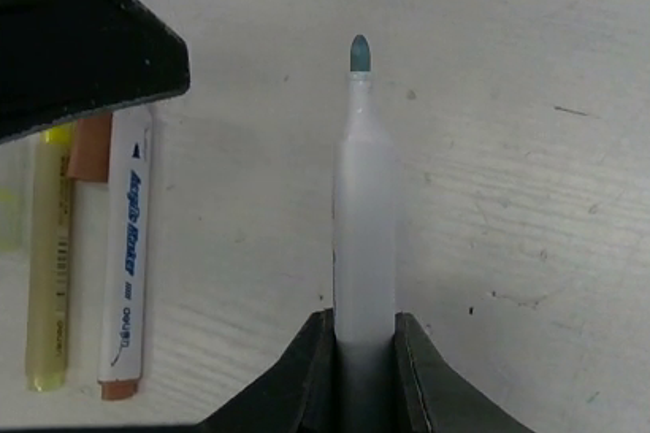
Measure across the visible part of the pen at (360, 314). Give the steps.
Actual size: about 1.2 cm
Opposite edges: (335, 314), (393, 314)
Size in the image = 393 - 335 = 58 px
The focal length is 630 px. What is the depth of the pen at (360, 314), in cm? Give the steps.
Distance = focal length * actual size / size in the image = 630 * 1.2 / 58 = 13.0 cm
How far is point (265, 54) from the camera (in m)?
0.202
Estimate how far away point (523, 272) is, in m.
0.185
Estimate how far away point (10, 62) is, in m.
0.112
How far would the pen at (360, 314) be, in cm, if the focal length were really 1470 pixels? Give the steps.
Distance = focal length * actual size / size in the image = 1470 * 1.2 / 58 = 30.4 cm
